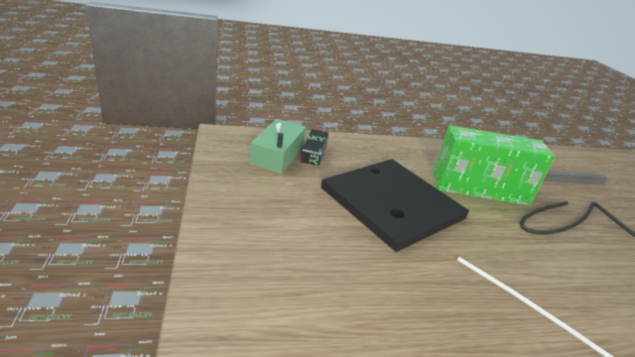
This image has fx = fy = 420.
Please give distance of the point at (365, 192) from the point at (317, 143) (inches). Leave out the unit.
5

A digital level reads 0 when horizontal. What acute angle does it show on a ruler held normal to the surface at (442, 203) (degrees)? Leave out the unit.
90

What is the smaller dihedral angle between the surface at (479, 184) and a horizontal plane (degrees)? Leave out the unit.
90

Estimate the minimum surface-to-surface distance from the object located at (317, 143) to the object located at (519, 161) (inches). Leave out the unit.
7

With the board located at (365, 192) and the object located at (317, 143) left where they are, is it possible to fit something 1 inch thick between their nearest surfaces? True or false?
true

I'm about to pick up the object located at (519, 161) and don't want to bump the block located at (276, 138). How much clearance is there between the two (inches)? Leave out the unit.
8

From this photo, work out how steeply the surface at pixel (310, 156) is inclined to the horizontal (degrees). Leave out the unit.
90

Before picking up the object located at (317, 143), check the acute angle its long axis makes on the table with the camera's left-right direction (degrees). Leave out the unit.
80

